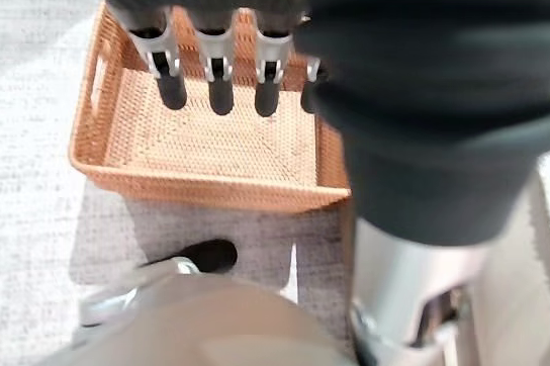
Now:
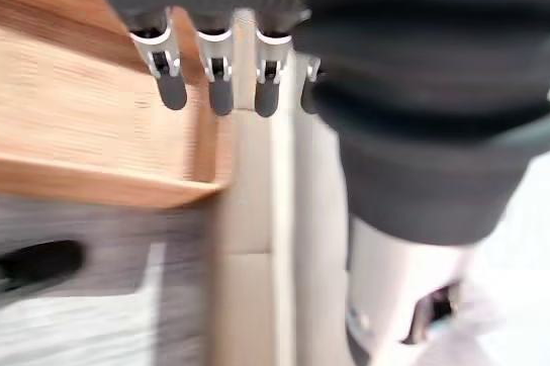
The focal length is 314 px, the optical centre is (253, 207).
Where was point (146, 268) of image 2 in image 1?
[289, 268]
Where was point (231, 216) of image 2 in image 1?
hidden
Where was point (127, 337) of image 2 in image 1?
hidden
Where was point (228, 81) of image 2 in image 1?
on the gripper
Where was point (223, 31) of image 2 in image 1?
on the gripper
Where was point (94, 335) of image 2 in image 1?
hidden
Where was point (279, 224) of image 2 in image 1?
hidden
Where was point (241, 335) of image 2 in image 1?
hidden
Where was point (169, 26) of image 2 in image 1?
on the gripper
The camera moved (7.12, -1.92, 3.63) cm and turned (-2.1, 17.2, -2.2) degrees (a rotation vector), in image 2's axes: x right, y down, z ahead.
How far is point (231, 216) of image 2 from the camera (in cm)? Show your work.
In image 1: hidden, so can't triangulate
Depth ~ 41.8 cm
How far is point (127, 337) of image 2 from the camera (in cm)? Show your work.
In image 1: hidden, so can't triangulate
Depth ~ 56.6 cm
